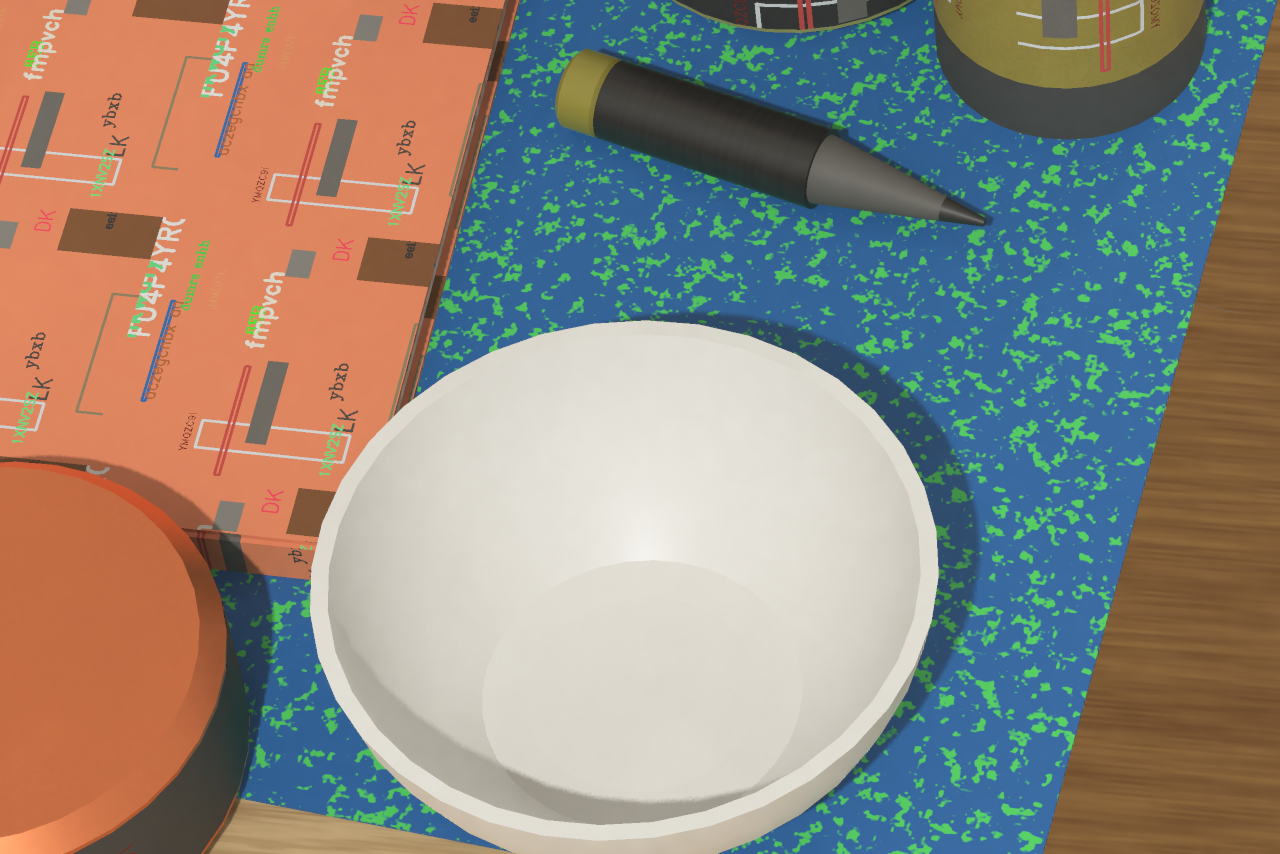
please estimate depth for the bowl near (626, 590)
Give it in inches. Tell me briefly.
Somewhere near 36.6in.
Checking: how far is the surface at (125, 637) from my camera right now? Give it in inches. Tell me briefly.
Approximately 35.3in.
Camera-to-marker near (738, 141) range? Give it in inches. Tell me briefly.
Maybe 38.4in.
